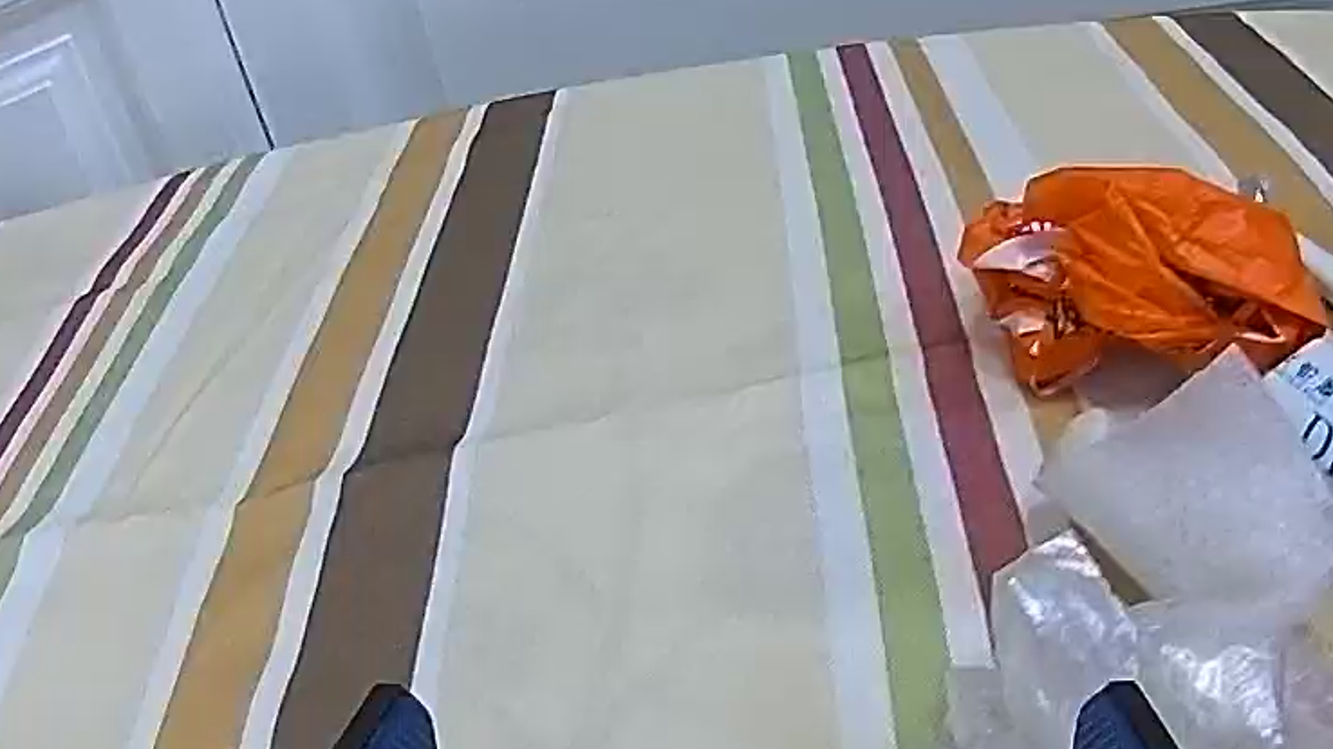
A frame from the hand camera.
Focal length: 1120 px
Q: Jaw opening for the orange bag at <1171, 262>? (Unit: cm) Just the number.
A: 3.7
